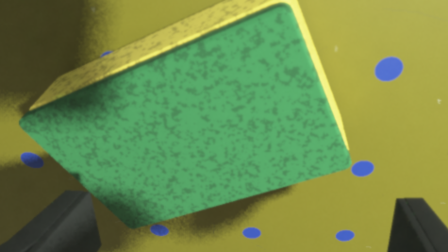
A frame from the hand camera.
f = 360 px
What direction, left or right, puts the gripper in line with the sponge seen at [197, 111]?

I'd say left.

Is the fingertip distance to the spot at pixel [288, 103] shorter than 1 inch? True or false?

False.

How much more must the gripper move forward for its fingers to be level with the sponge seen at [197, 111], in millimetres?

I'd say 14 millimetres.

